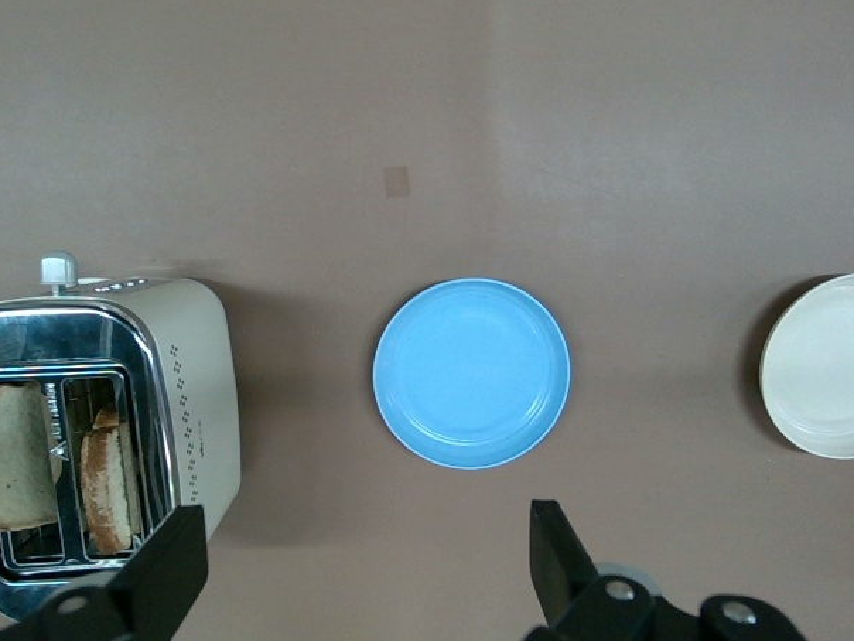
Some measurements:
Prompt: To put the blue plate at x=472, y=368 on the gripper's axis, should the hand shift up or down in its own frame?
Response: down

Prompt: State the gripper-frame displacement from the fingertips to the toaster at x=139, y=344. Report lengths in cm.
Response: left: 17.5; up: 1.8; forward: 21.6

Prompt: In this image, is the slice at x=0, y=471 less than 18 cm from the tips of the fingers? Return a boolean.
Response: False

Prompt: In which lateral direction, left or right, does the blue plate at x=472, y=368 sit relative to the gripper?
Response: right

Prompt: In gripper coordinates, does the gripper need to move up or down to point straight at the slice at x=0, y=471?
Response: down

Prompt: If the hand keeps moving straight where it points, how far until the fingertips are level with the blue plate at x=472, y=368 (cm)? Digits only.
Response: 40.0

